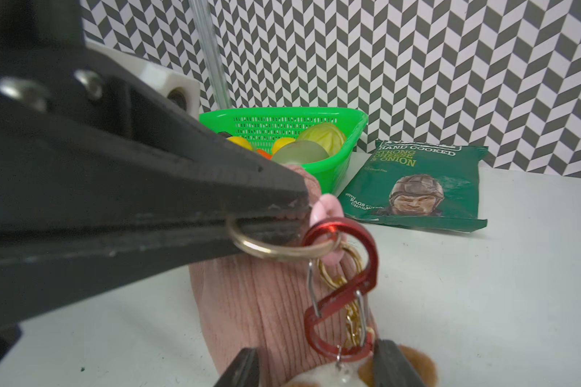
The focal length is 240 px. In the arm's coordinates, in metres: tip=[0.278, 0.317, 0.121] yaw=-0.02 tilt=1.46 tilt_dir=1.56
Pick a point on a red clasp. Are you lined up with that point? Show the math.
Red clasp: at (362, 283)
Where the gripper would land if lowered straight down: (309, 353)
Offset right in the picture ≈ 0.021 m
Offset up in the picture ≈ 0.006 m
Picture right, in the arm's axes = (cos(yaw), sin(yaw)) = (cos(-0.02), sin(-0.02)) = (1.000, -0.020)
Picture up, in the arm's axes = (-sin(yaw), cos(yaw)) = (0.020, 1.000)
Move = offset right · picture right + offset up · picture up = 0.021 · (1.000, -0.020) + 0.006 · (0.020, 1.000) = (0.021, 0.006) m
Goal = tip + move = (0.278, 0.317) + (0.021, 0.006) = (0.299, 0.323) m
Length of the move = √(0.021² + 0.006²) = 0.022 m
Lined up (within 0.02 m)? 0.022 ≥ 0.02, so no
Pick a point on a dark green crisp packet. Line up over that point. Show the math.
Dark green crisp packet: at (413, 186)
Where the gripper would land if lowered straight down: (309, 353)
Offset right in the picture ≈ 0.147 m
Offset up in the picture ≈ 0.249 m
Picture right, in the arm's axes = (cos(yaw), sin(yaw)) = (cos(-0.02), sin(-0.02)) = (1.000, -0.020)
Picture up, in the arm's axes = (-sin(yaw), cos(yaw)) = (0.020, 1.000)
Move = offset right · picture right + offset up · picture up = 0.147 · (1.000, -0.020) + 0.249 · (0.020, 1.000) = (0.152, 0.246) m
Goal = tip + move = (0.278, 0.317) + (0.152, 0.246) = (0.430, 0.563) m
Length of the move = √(0.152² + 0.246²) = 0.289 m
Lined up to begin with (within 0.02 m)? 0.289 ≥ 0.02, so no
